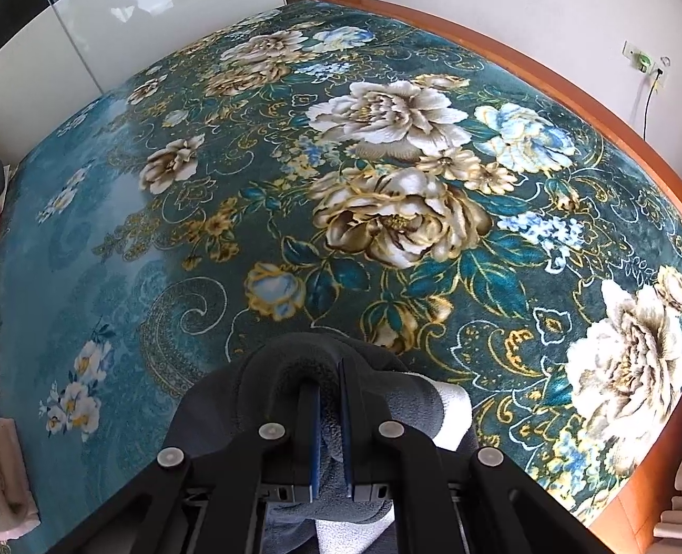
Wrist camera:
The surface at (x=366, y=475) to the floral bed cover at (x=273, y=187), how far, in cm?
around 46.2 cm
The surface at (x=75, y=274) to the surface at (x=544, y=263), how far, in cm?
around 78.1 cm
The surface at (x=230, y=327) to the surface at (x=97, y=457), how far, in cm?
around 29.8 cm
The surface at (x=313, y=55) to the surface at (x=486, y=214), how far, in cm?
around 62.4 cm
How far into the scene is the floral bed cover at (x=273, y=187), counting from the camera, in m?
around 0.476 m
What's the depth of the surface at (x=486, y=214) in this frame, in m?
around 0.406 m
